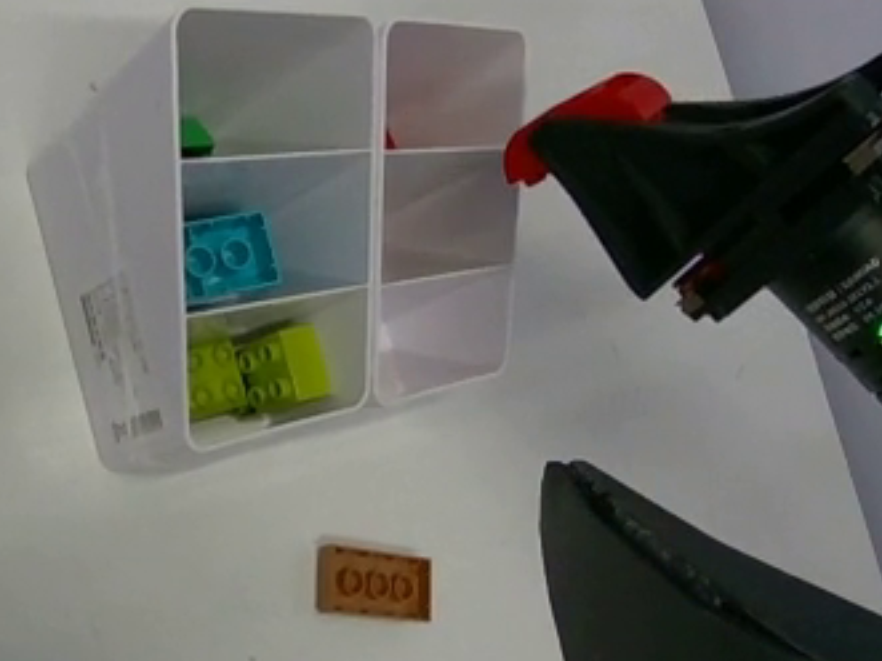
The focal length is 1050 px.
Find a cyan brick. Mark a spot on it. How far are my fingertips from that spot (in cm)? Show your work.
Where the fingertips would meet: at (247, 474), depth ≈ 14.9 cm
Cyan brick: at (227, 254), depth ≈ 43.7 cm
Forward = object depth - fingertip depth = 43.7 - 14.9 = 28.8 cm
Right of the fingertips ≈ -2.0 cm
Down from the fingertips ≈ -5.8 cm
Distance = sqrt(forward^2 + right^2 + down^2) = sqrt(28.8^2 + (-2.0)^2 + (-5.8)^2) = 29.4 cm
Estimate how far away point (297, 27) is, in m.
0.394
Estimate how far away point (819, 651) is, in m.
0.080
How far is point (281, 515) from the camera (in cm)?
49.1
